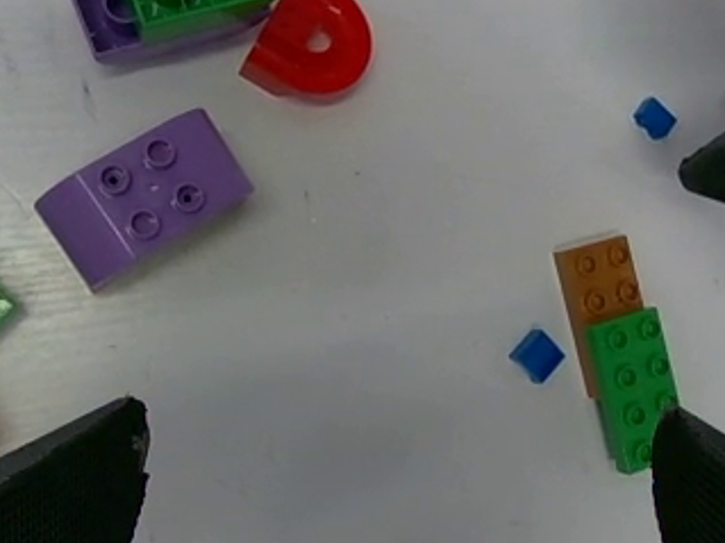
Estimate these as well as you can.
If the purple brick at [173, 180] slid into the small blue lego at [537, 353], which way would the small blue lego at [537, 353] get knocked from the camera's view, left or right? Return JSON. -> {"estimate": "right"}
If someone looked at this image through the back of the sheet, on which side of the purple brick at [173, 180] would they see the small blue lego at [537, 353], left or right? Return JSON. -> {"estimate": "left"}
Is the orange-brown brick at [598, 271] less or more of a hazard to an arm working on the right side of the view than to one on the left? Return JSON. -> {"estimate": "more"}
